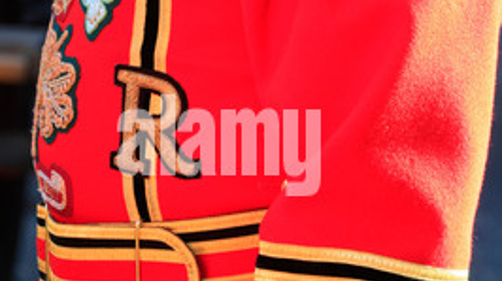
- What depth does the camera see the gold embroidered belt at? A rough figure will do.
- 1.4 m
- What distance separates the surface at (82,78) from the camera? A rough figure will do.
- 1.5 m
- How much farther away does the surface at (70,274) sit than the surface at (372,223)? A rough figure will do.
- 0.2 m
- Along the viewing direction, how far away is the surface at (212,266)? A rough figure will do.
- 1.4 m
